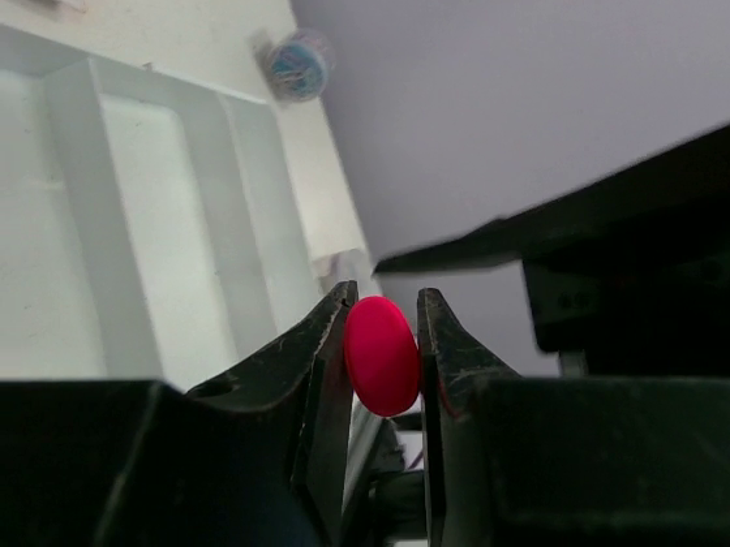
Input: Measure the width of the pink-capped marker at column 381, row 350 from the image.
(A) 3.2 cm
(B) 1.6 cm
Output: B
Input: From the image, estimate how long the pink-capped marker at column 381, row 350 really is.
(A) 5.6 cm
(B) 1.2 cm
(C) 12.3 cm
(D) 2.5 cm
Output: D
